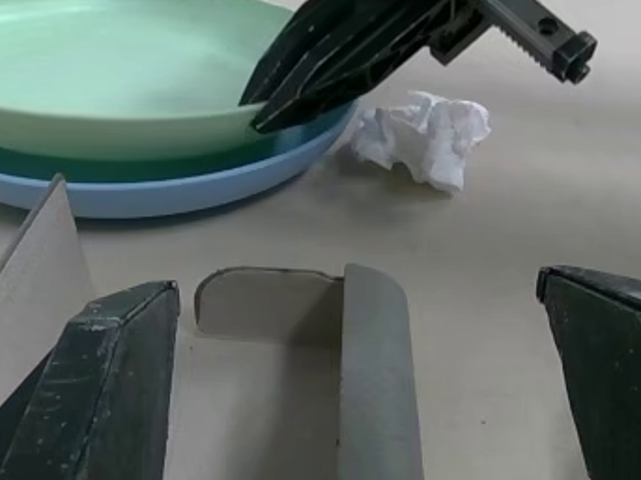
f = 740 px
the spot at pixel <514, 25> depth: 20.9 centimetres
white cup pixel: not in frame
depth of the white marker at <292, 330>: white marker not found
